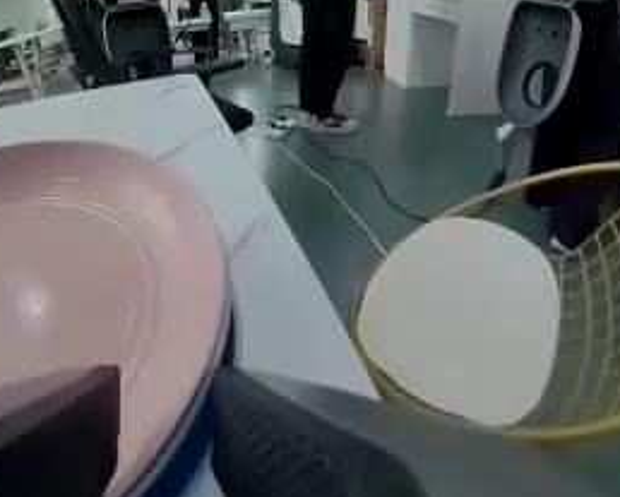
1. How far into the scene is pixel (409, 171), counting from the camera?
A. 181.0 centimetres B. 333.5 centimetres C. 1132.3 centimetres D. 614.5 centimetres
A
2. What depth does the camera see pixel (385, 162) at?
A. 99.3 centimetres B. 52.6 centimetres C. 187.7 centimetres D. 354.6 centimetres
C
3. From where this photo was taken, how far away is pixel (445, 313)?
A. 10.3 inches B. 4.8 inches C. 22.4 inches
C
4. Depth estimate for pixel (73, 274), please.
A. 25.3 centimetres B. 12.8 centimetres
B
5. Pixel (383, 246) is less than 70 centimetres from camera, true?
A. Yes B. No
B
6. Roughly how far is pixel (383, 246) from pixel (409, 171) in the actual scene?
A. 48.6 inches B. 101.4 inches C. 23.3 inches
C
